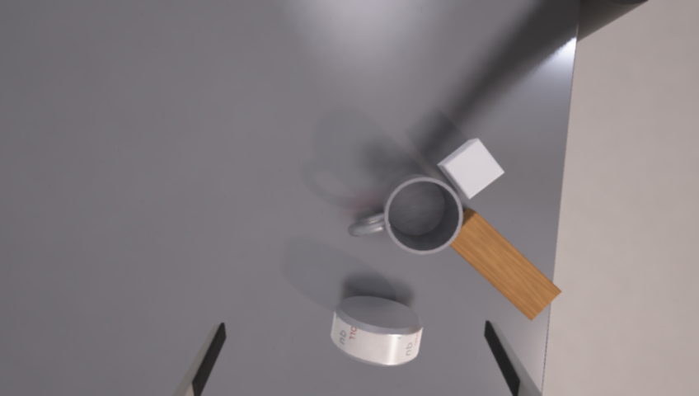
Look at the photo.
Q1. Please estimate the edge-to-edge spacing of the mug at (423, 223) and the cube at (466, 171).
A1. About 1.0 centimeters

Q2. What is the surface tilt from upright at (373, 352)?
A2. About 88°

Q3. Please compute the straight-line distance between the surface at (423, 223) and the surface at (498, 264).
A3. About 8.2 centimeters

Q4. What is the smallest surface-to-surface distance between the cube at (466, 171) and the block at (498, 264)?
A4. About 1.5 centimeters

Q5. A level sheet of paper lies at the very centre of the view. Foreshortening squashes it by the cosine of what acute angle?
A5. About 7°

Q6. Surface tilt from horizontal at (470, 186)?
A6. About 0°

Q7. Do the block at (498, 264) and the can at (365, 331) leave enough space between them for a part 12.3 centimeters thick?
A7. Nope

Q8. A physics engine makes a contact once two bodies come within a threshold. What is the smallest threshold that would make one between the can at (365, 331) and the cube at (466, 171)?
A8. About 12.2 centimeters

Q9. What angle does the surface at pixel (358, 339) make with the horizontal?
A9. About 23°

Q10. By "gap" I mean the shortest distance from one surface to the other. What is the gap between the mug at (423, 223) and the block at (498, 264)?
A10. About 0.8 centimeters

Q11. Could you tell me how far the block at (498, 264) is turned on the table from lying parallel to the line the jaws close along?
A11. About 43°

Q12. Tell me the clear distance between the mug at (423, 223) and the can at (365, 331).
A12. About 6.9 centimeters

